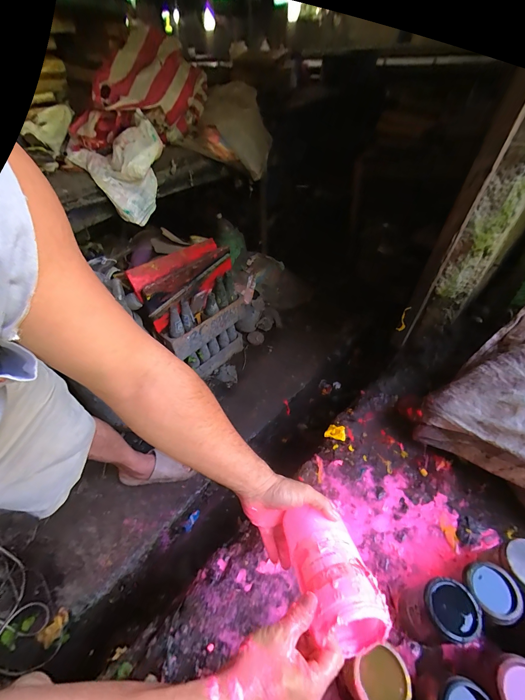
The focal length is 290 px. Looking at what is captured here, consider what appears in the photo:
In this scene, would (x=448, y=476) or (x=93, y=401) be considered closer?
(x=448, y=476)

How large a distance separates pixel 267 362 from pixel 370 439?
0.761 metres

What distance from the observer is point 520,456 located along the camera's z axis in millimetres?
681

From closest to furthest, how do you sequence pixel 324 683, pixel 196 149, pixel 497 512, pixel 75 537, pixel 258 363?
pixel 324 683 → pixel 497 512 → pixel 75 537 → pixel 196 149 → pixel 258 363

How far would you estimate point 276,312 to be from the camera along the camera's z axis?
5.795 ft

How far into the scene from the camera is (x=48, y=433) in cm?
59.2

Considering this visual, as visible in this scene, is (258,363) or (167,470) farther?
(258,363)

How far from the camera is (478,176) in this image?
2.406 feet

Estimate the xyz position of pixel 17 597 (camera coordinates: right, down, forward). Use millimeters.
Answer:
(-756, 762, 892)

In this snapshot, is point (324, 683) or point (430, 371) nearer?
point (324, 683)

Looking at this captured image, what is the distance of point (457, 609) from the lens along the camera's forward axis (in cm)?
52.5

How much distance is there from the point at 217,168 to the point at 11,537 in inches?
62.79

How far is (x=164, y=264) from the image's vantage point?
108.6 centimetres

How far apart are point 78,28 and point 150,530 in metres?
1.836

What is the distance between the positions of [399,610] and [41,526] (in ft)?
3.865

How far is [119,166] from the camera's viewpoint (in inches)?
38.48

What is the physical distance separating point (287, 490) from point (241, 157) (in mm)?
1202

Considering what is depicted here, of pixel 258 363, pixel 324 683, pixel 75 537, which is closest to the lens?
pixel 324 683

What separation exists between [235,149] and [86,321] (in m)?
1.151

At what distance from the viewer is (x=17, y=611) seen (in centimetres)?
86.6

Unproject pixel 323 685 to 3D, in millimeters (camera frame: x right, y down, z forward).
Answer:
(66, 359, 310)

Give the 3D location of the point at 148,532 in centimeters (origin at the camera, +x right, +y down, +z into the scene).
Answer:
(-39.7, 63.2, 100.5)

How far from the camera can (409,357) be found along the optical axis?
3.800 feet
